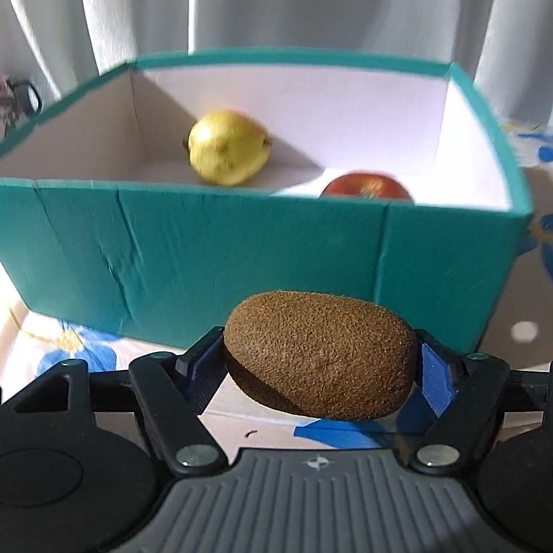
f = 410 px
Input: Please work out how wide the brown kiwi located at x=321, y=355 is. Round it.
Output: 4 cm
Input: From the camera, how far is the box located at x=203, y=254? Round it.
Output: 16 cm
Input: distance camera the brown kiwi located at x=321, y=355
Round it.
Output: 11 cm
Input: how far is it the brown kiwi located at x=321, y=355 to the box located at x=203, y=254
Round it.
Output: 7 cm
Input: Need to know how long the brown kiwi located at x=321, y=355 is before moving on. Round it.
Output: 6 cm
